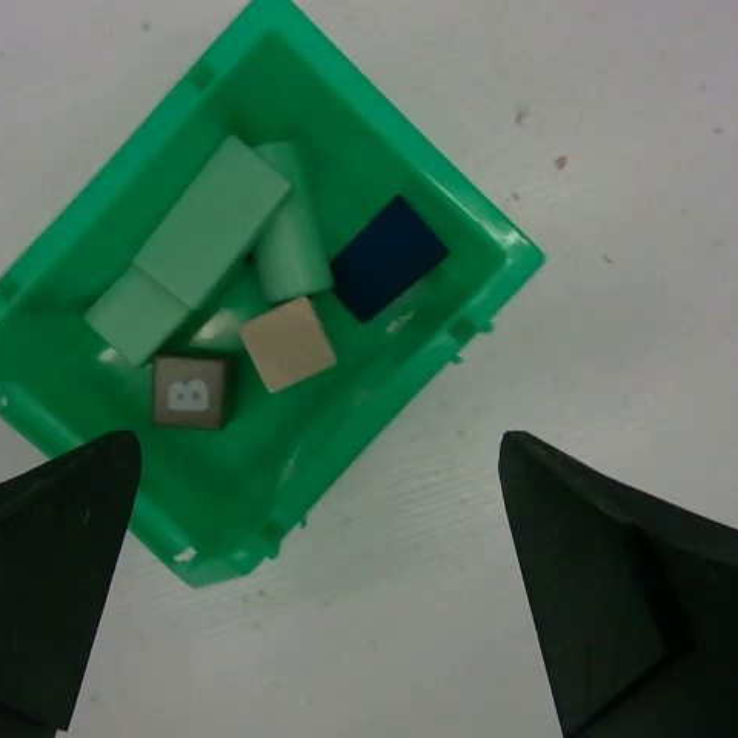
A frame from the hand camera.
**Poking the bright green plastic bin at (222, 495) so it moves away from the image's vertical centre line: left or right side?**
Right.

**With the least rotation, the arm should get the bright green plastic bin at (222, 495) off the edge of the image. Should the camera yaw right or left?**
Right.

